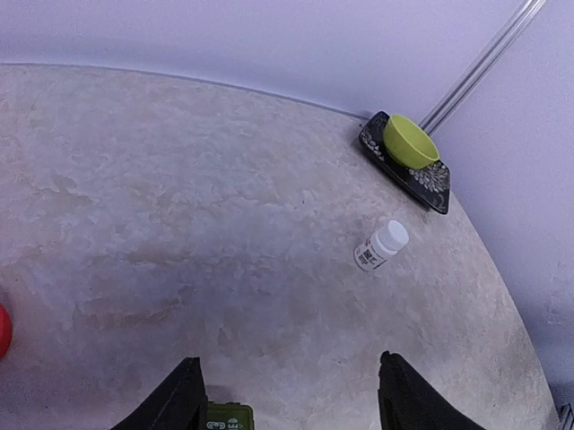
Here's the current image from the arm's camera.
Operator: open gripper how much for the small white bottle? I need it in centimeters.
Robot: About 3 cm
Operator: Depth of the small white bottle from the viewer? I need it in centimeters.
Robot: About 31 cm
